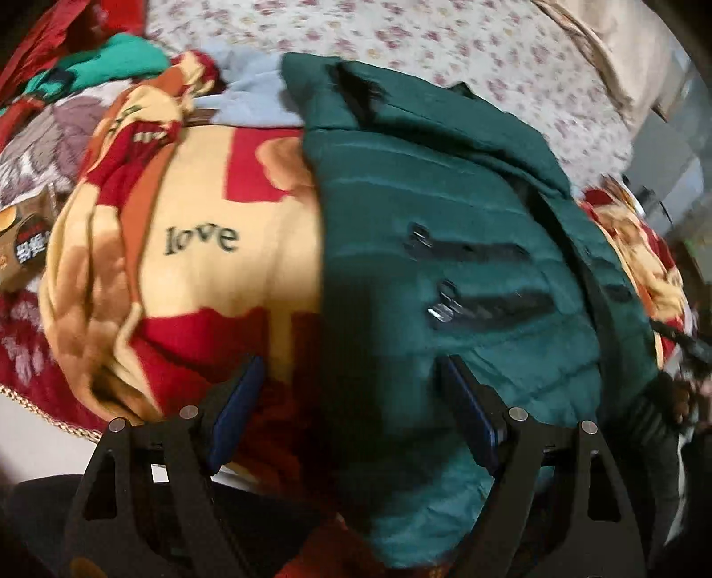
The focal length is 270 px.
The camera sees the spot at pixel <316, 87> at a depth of 8.6 inches.
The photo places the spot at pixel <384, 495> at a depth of 3.6 inches.
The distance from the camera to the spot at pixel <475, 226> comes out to 6.9 inches.
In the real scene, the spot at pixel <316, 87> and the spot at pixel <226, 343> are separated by 9.9 inches, point to point.
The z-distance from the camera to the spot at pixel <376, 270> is 5.1 inches.
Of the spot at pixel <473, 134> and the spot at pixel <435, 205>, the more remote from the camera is the spot at pixel <473, 134>.
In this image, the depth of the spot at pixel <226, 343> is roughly 4.7 inches.
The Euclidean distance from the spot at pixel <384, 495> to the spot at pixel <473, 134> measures 11.7 inches.
